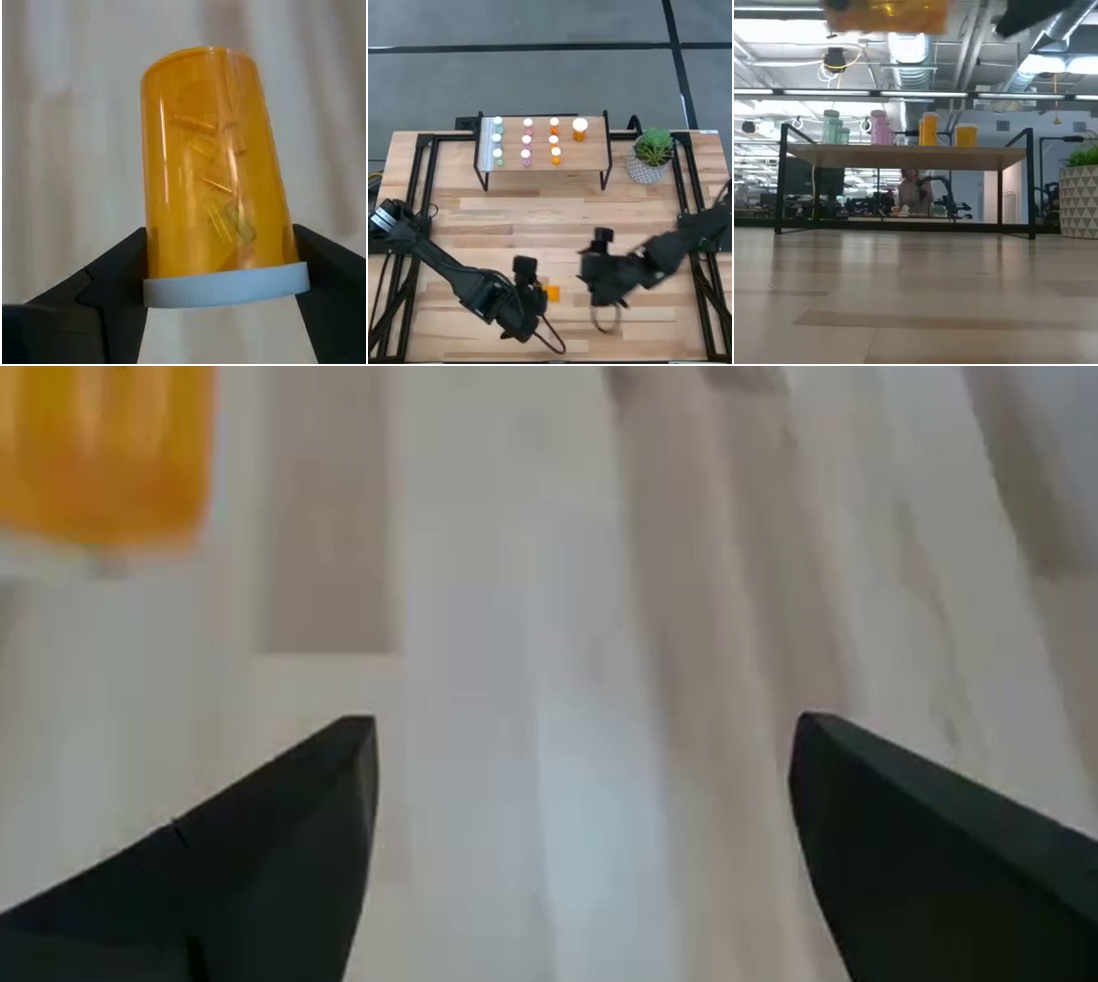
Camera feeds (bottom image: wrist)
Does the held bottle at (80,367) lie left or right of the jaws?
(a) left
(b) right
a
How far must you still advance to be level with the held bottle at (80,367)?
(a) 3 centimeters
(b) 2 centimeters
a
